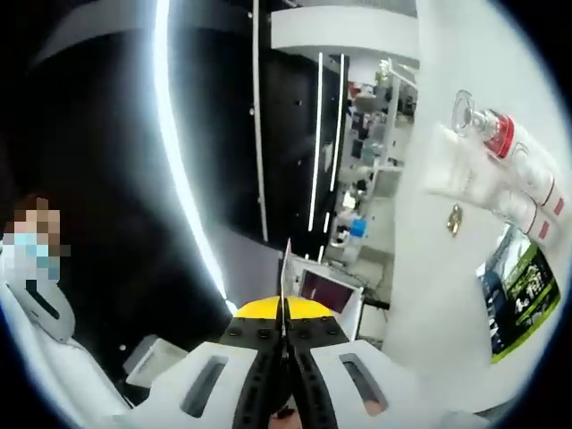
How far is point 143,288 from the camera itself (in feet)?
5.39

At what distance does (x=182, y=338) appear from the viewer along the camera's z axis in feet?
7.24

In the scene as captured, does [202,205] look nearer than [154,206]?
No

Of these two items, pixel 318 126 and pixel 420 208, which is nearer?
pixel 420 208

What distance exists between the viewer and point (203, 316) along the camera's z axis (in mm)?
2574

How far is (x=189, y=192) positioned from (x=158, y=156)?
0.52 m

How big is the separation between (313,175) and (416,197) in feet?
13.29

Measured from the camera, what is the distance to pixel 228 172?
268.3 cm

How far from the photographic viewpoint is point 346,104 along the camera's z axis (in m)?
4.19

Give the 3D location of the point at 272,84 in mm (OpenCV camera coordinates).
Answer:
(-202, -2306, 2766)

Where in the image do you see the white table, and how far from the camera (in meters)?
[429, 268], 0.370 meters

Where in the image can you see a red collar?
(505, 151)

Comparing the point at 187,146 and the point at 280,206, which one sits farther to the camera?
the point at 280,206

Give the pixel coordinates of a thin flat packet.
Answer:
(286, 273)

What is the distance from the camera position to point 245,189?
3.11m

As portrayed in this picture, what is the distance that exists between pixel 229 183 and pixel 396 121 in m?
2.61

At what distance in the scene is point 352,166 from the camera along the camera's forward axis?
4.46 m

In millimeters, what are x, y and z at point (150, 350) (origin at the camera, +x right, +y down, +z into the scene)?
(-1574, 1608, 1373)

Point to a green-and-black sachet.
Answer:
(523, 290)

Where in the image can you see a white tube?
[451, 170]

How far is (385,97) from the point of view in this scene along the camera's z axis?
2391 mm

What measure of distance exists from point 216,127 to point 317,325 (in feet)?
8.75
